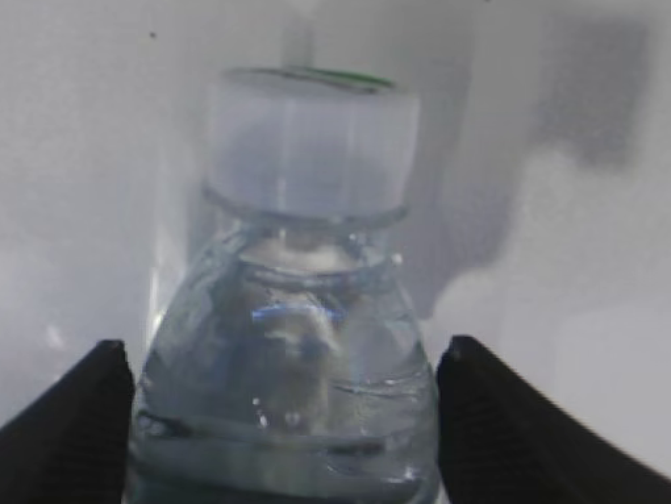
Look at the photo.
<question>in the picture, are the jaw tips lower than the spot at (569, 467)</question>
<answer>No</answer>
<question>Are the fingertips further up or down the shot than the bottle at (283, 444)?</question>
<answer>Up</answer>
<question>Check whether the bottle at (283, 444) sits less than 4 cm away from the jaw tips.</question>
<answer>Yes</answer>
